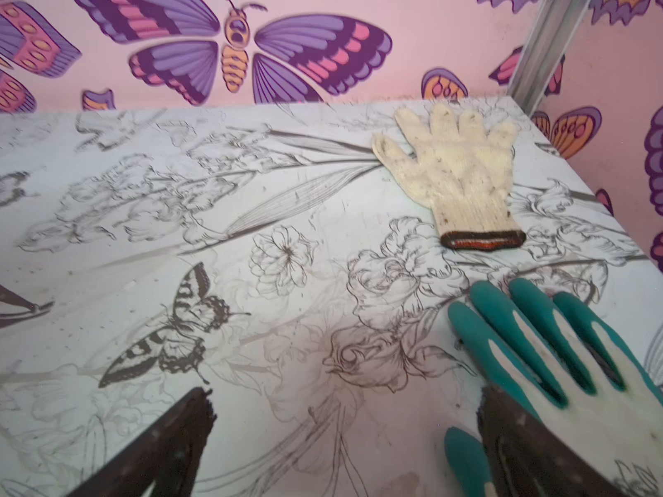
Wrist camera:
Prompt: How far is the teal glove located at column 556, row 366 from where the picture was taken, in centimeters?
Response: 14.8 cm

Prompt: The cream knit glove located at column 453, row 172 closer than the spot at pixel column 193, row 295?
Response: no

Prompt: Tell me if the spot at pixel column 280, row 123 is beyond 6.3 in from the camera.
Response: yes

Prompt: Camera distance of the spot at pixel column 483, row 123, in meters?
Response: 0.329 m

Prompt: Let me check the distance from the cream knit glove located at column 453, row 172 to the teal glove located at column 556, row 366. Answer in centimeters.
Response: 18.1 cm

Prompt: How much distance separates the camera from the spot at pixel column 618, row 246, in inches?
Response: 8.7 in

